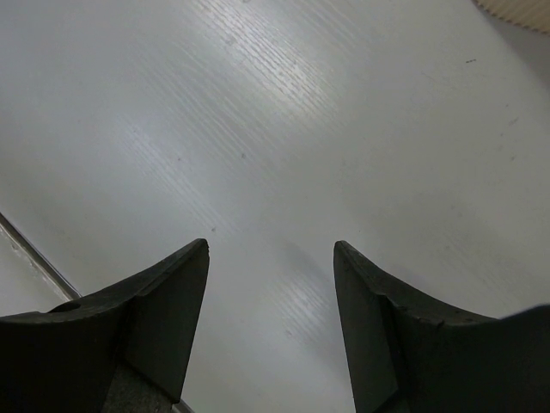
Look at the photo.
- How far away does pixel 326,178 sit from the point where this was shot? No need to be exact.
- 9 inches or so.
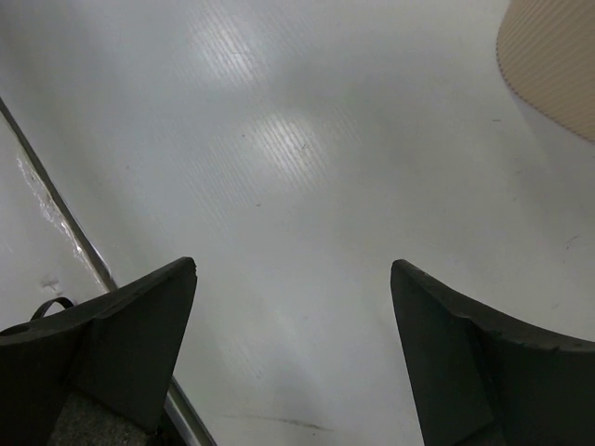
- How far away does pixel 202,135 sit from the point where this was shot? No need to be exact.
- 12 inches or so.
